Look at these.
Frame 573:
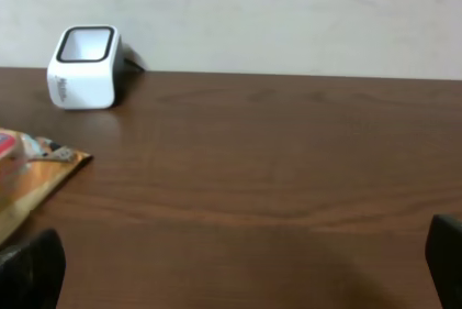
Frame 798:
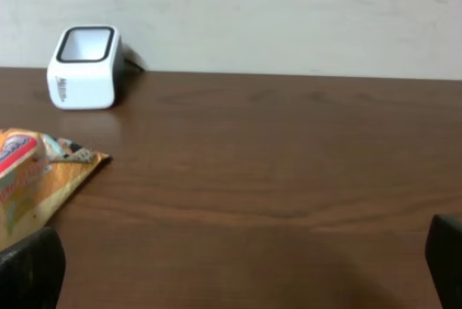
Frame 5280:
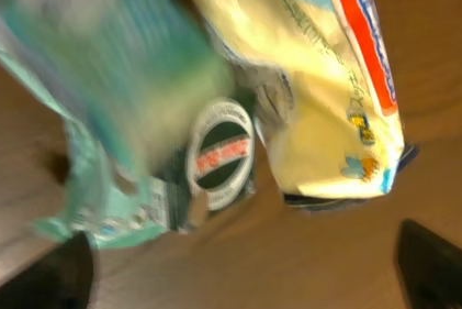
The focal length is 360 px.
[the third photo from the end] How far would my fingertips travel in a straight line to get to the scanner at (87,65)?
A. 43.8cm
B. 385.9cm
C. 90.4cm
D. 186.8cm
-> A
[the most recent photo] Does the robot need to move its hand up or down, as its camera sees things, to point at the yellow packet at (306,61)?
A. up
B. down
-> A
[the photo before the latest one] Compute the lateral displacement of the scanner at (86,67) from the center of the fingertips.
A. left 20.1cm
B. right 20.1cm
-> A
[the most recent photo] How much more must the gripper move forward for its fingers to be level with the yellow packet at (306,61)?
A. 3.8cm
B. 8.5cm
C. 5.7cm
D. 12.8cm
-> B
